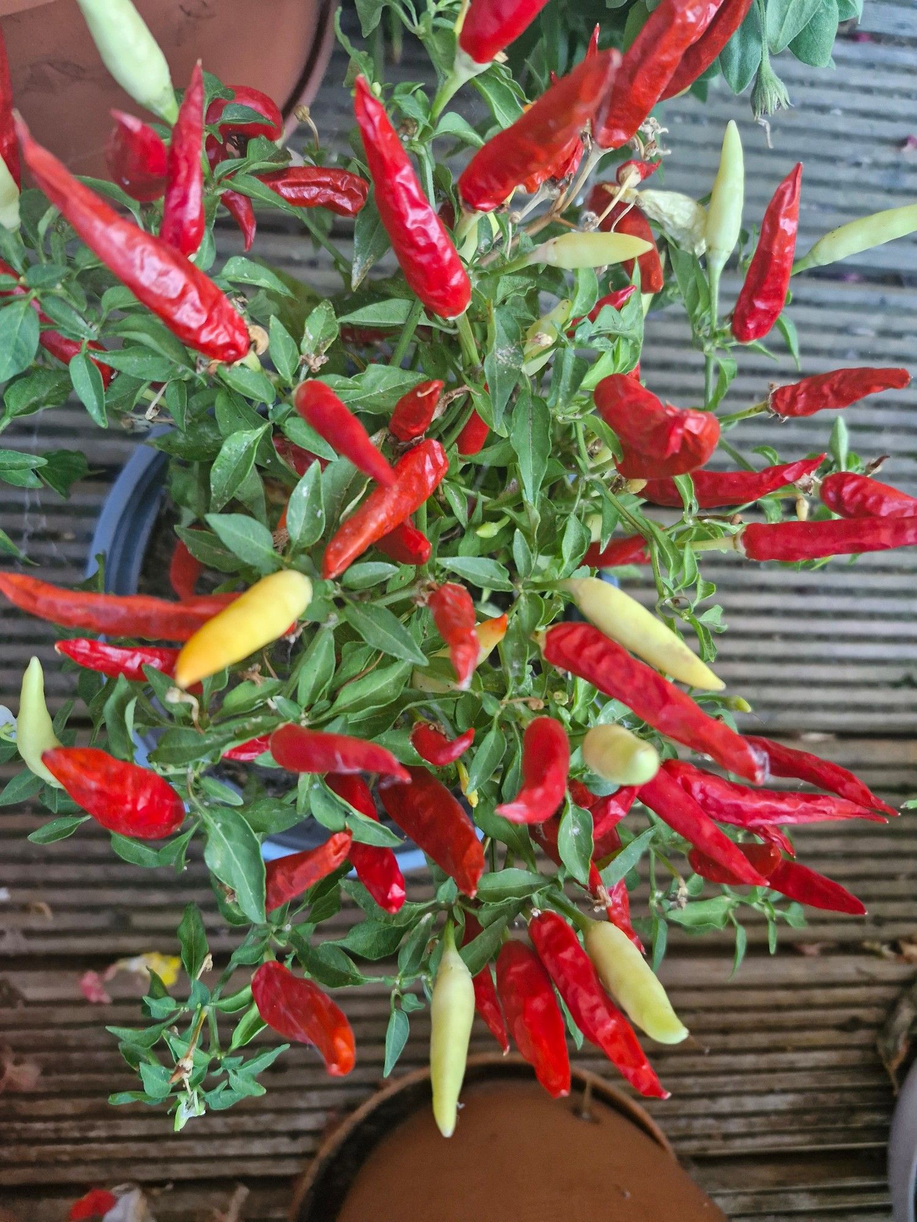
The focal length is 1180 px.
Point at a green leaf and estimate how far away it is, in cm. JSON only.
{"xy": [236, 859], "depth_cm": 24.2}
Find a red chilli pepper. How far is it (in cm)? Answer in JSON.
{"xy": [143, 263], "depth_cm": 21.6}
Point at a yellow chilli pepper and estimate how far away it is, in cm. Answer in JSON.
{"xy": [450, 1034], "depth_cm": 25.7}
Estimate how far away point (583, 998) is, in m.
0.269
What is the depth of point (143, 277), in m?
0.217
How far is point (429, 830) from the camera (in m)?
0.273
